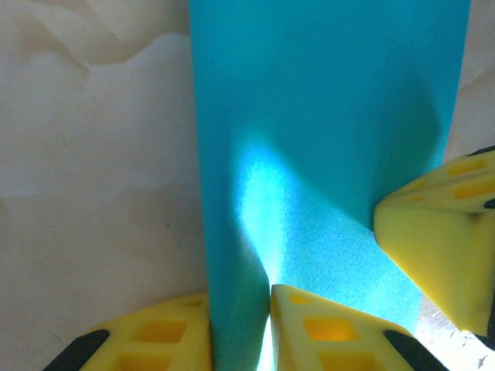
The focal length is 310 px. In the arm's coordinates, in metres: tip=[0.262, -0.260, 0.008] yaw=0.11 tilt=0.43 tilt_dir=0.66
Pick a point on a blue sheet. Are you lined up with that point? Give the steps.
Blue sheet: pixel (326, 98)
Spot straight below the gripper: (245, 299)
Error right in the picture ≈ 0.023 m
Error up in the picture ≈ 0.060 m
Picture right, in the arm's axes = (cos(yaw), sin(yaw)) = (cos(0.11), sin(0.11)) = (0.994, 0.110)
Picture up, in the arm's axes = (-sin(yaw), cos(yaw)) = (-0.110, 0.994)
Move = error right × picture right + error up × picture up = 0.023 × (0.994, 0.110) + 0.060 × (-0.110, 0.994) = (0.016, 0.062) m
Goal = tip + move = (0.262, -0.260) + (0.016, 0.062) = (0.278, -0.198) m
Distance to move = √(0.016² + 0.062²) = 0.064 m
Lined up (within 0.02 m)? 0.064 ≥ 0.02, so no
